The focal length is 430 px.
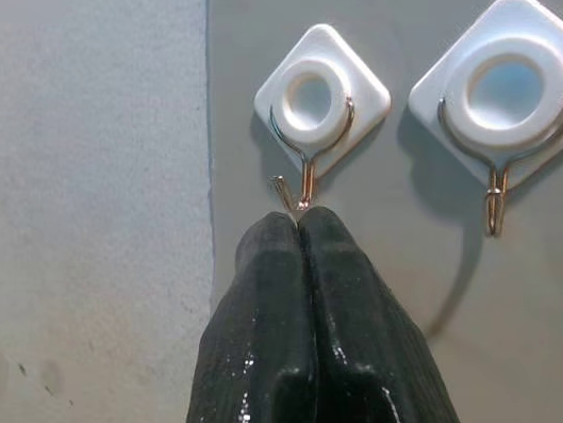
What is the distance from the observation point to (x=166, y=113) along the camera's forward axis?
0.656ft

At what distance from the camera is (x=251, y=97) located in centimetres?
16.7

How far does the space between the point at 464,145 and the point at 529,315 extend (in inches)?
2.03

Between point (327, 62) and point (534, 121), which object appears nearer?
point (534, 121)

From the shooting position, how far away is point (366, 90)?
0.469ft

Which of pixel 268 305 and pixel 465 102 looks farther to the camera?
pixel 465 102

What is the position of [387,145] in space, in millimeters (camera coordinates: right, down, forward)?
(34, -21, 143)

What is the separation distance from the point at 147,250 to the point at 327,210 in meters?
0.142

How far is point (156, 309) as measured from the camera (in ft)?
0.718

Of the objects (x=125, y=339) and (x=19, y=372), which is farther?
(x=19, y=372)

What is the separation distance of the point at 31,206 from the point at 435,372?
0.284 meters

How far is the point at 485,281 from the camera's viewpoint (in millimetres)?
131

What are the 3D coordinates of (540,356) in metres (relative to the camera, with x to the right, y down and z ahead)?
(0.073, 0.041, 0.126)

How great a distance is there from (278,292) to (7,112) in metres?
0.295

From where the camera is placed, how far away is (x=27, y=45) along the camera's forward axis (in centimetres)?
26.2

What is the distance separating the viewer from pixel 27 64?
0.265m

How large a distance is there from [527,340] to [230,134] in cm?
12.4

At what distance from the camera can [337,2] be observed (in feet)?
0.479

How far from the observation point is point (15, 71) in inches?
10.78

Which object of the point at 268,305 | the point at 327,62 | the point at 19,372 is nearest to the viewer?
the point at 268,305

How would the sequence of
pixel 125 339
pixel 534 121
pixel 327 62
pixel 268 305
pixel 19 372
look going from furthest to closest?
pixel 19 372, pixel 125 339, pixel 327 62, pixel 534 121, pixel 268 305

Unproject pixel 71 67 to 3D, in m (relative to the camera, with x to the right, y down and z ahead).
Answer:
(-0.118, -0.080, 0.239)

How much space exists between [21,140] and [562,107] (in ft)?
0.957
